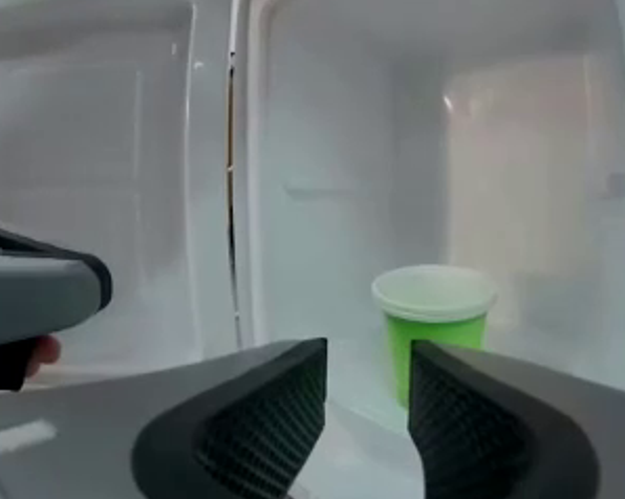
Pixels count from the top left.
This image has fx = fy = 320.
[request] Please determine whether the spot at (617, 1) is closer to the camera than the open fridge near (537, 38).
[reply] Yep.
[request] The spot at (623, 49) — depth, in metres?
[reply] 0.060
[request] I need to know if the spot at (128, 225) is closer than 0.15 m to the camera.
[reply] Nope.
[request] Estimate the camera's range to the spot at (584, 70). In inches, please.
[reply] 6.3
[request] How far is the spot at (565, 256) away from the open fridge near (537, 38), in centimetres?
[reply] 18.1
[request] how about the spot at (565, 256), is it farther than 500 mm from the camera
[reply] Nope.
